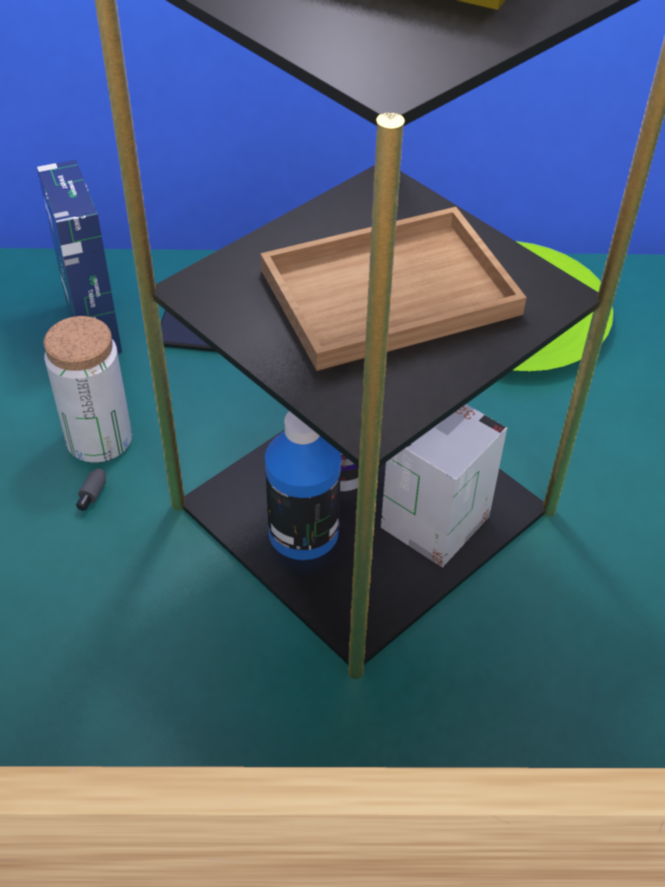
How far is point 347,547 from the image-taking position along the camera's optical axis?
1.003m

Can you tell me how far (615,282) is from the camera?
2.706 ft

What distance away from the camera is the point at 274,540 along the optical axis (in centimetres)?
99.3

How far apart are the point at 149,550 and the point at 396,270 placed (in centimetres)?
35.4

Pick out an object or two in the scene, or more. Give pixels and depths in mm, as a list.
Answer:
- box [78,244]: 1057 mm

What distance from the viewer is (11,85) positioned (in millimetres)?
1403

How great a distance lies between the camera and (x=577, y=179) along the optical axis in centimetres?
151.5

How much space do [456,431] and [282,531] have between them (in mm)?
178

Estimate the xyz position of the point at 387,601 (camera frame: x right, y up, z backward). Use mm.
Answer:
(48, -139, -965)

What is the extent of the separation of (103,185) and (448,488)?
0.836 m

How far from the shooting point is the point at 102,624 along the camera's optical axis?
3.131 ft

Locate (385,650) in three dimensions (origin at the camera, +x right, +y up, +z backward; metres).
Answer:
(0.046, -0.178, -0.941)

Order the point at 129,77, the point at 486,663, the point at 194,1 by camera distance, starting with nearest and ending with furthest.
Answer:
1. the point at 194,1
2. the point at 486,663
3. the point at 129,77

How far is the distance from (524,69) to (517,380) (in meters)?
0.471

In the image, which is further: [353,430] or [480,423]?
[480,423]

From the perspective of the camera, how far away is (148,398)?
113.4 cm

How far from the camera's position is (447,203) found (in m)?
0.919

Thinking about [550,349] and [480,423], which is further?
[550,349]
